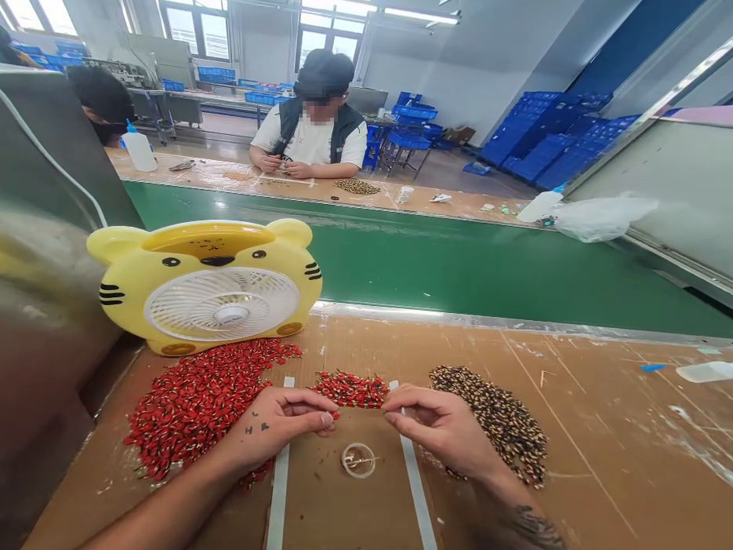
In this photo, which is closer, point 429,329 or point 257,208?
point 429,329

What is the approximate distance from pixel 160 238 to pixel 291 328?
0.896ft

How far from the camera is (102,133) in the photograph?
0.990 m

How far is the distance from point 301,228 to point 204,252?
0.106 metres

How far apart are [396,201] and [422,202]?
0.391 ft

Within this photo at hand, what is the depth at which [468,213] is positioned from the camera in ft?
3.742

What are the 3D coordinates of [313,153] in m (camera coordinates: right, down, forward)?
(-0.259, -0.777, 1.161)

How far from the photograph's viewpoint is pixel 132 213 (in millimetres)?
249

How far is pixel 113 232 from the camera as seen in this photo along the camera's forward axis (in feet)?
0.550

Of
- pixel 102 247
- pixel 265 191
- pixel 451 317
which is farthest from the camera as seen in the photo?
pixel 265 191

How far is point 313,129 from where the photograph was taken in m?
1.096

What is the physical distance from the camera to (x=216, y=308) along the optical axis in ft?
0.859

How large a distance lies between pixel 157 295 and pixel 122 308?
0.044 m

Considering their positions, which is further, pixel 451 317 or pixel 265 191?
pixel 265 191

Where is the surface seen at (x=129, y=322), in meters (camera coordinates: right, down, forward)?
(-0.269, 0.072, 0.227)

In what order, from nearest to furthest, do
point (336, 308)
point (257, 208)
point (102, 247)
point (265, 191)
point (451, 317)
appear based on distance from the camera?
point (102, 247)
point (336, 308)
point (451, 317)
point (257, 208)
point (265, 191)

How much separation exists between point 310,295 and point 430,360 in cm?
28.8

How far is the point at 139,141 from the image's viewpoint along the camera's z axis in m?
0.700

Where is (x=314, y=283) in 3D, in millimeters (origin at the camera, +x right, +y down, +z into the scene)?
(-69, 15, 320)

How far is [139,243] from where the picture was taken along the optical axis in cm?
17.7

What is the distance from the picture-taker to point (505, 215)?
1.231 m

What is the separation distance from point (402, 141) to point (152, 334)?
3.738 m

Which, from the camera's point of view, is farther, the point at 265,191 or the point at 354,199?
the point at 354,199
